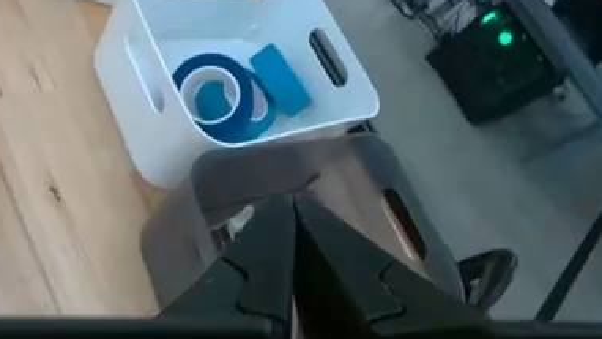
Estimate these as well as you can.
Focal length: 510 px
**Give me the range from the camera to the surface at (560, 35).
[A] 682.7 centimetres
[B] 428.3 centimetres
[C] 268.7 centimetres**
[C]

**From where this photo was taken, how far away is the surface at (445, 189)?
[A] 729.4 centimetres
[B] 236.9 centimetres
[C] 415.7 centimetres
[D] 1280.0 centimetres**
[B]

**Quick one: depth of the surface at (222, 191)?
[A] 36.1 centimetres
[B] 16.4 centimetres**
[A]

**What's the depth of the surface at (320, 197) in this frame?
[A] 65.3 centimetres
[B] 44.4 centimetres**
[B]

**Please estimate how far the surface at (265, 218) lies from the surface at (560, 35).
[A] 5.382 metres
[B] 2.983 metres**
[B]

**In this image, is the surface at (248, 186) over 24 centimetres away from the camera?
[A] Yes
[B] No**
[A]

